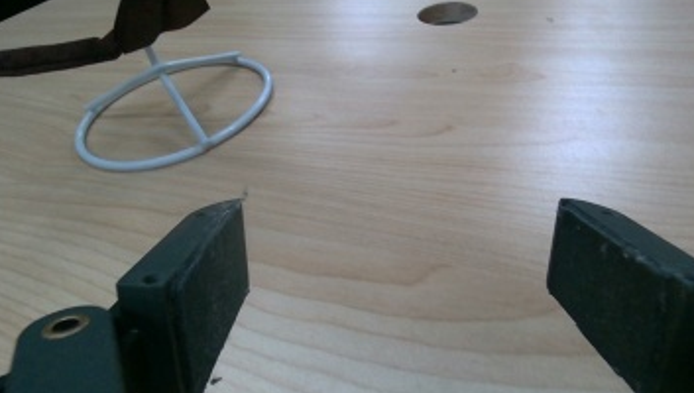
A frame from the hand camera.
**What's the spatial distance between the point at (179, 63) and the point at (79, 191), in centimeters? Format: JSON**
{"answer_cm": 14.1}

**What's the spatial distance between the point at (315, 335) and the point at (435, 63), in centimeters? Format: JSON**
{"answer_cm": 20.9}

**What's the spatial distance between the point at (227, 109) and the point at (382, 122), in centimeters? Format: JSON**
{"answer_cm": 11.1}

**Depth reading at the point at (79, 191), in centimeters? Format: JSON**
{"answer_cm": 25.3}

**Estimate depth: the point at (179, 63). Use centimeters. Format: JSON**
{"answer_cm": 34.7}

**What is the distance between the camera and the point at (95, 283), in centimeters? Format: JSON**
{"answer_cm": 19.9}

**camera to the point at (382, 122) distance pls
Use centimeters. Format: JSON**
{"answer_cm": 25.4}

**Is the camera closer to the point at (227, 109) than to the point at (315, 335)? Format: JSON**
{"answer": false}

